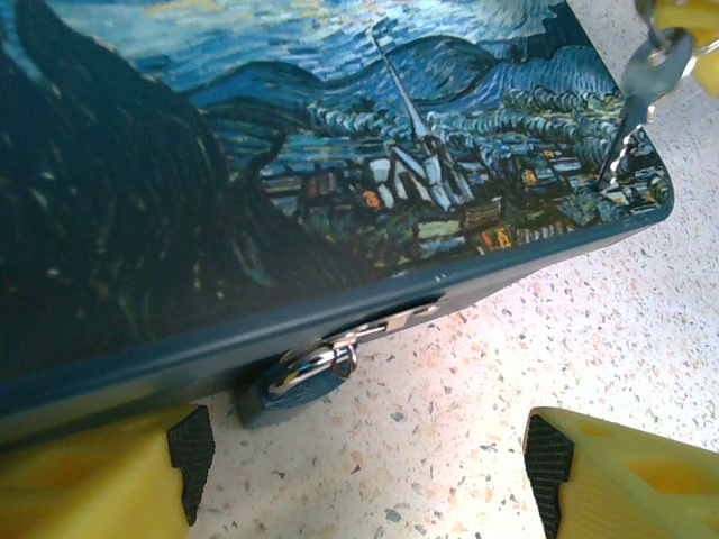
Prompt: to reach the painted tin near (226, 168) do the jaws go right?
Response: no

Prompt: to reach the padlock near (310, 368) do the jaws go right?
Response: no

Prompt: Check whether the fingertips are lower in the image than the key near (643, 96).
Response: yes

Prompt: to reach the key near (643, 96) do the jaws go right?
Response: yes

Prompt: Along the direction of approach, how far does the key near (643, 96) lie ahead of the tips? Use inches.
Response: 1.1

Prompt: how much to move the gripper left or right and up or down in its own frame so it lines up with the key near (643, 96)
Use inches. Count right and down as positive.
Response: [2.2, -2.5]

